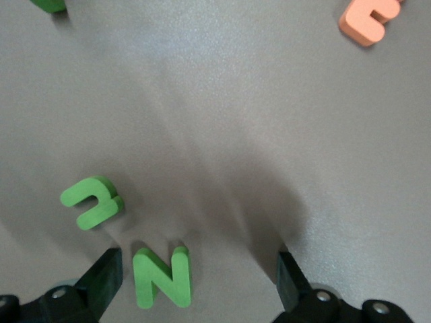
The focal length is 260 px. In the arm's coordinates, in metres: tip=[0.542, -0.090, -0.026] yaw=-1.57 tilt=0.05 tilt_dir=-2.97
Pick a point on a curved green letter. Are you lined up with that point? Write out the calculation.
Curved green letter: pixel (104, 197)
Where the gripper would land: (200, 263)
Gap right in the picture ~ -0.047 m
Gap up in the picture ~ 0.050 m
Picture right, in the arm's axes = (cos(yaw), sin(yaw)) = (cos(-1.57), sin(-1.57)) = (0.001, -1.000)
Picture up, in the arm's axes = (-sin(yaw), cos(yaw)) = (1.000, 0.001)
Move = gap right * picture right + gap up * picture up = -0.047 * (0.001, -1.000) + 0.050 * (1.000, 0.001) = (0.050, 0.047) m
New position = tip + move = (0.542, -0.090) + (0.050, 0.047) = (0.592, -0.043) m
Length of the move = sqrt(0.050**2 + 0.047**2) = 0.069 m
Lined up (within 0.02 m)? 0.069 >= 0.02, so no
